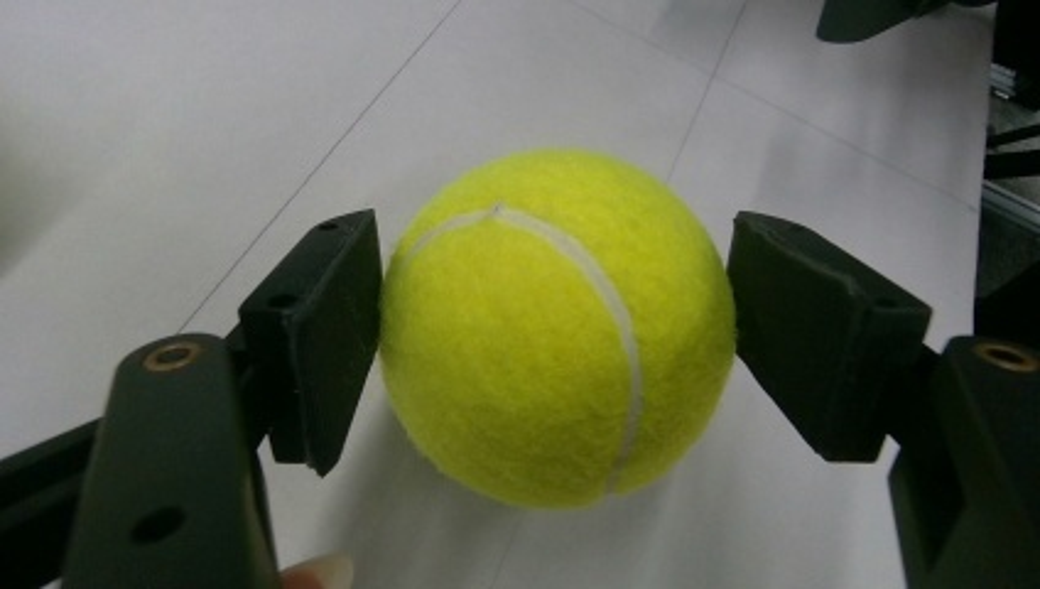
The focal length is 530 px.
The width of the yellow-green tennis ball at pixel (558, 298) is 6 centimetres.
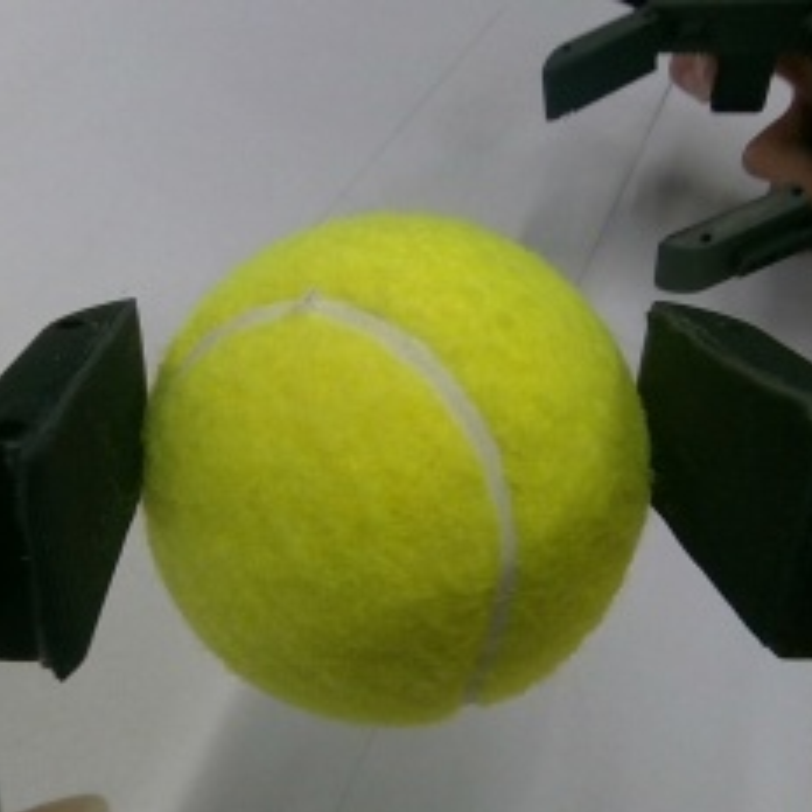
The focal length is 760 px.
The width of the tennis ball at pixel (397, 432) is 7 centimetres.
